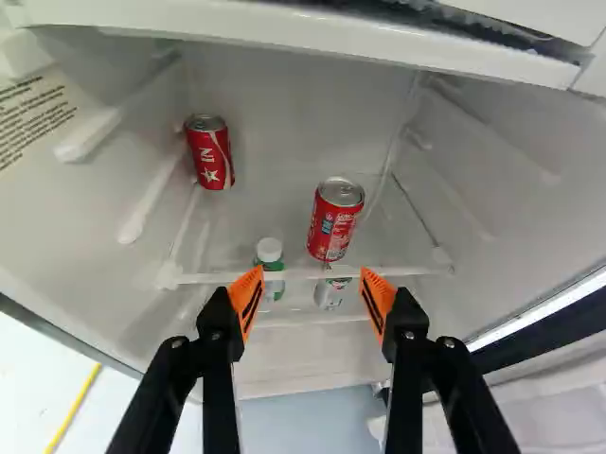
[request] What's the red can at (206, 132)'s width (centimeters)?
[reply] I'd say 5.5 cm.
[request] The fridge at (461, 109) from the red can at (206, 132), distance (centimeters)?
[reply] Somewhere around 35.5 cm.
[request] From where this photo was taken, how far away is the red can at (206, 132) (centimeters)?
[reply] The camera is 30.9 cm from the red can at (206, 132).
